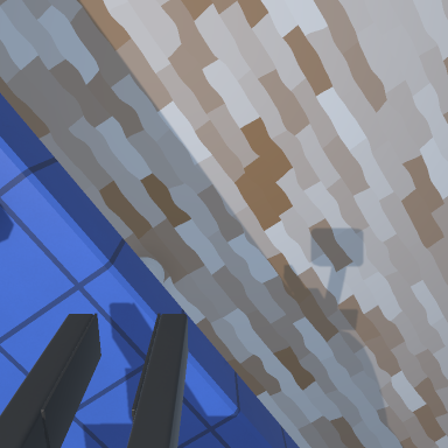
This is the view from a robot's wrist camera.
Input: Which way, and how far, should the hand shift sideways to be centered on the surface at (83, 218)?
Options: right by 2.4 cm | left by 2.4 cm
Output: left by 2.4 cm
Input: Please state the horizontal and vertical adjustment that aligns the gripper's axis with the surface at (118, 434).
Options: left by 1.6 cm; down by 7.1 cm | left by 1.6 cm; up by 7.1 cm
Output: left by 1.6 cm; down by 7.1 cm
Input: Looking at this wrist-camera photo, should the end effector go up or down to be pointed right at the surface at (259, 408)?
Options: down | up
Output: down
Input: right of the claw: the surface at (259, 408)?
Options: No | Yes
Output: Yes
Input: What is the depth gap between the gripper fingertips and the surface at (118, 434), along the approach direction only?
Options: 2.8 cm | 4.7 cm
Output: 2.8 cm
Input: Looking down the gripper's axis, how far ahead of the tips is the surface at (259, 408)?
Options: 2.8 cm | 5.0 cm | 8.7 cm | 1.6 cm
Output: 5.0 cm
